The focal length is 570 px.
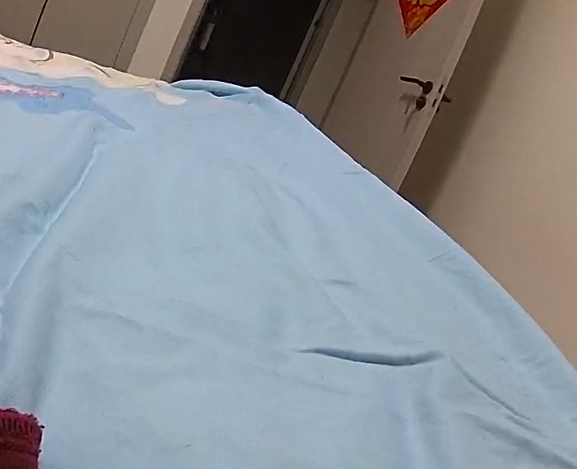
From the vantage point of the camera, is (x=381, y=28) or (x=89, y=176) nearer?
(x=89, y=176)

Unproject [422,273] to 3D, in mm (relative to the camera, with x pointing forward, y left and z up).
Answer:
(471, -112, -30)

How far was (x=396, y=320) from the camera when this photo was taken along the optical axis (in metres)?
0.336

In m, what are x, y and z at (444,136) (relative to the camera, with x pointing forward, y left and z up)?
(2.590, -0.731, 0.466)

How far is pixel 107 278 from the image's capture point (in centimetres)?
23.5

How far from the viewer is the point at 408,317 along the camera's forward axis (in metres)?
0.353

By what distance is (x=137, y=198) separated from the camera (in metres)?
0.366

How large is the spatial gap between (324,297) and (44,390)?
0.197 m

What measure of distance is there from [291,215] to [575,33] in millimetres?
2050

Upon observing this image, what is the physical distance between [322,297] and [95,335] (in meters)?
0.160

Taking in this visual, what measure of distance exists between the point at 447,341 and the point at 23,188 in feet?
0.858

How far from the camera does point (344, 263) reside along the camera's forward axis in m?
0.406

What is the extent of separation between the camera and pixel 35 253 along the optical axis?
0.230 meters

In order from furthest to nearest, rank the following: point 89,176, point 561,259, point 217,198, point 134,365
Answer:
1. point 561,259
2. point 217,198
3. point 89,176
4. point 134,365

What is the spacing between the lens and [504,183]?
2.128 metres

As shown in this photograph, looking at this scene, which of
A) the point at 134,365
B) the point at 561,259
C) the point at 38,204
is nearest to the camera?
the point at 134,365

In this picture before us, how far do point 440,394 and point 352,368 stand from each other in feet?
0.153

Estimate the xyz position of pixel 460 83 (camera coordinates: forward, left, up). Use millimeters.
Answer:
(2624, -841, 739)

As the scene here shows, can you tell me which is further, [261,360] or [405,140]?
[405,140]

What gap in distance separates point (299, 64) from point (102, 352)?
4230 millimetres

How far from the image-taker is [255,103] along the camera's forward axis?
131.2 cm

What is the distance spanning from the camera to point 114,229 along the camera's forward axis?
0.297 m

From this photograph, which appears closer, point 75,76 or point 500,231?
point 75,76
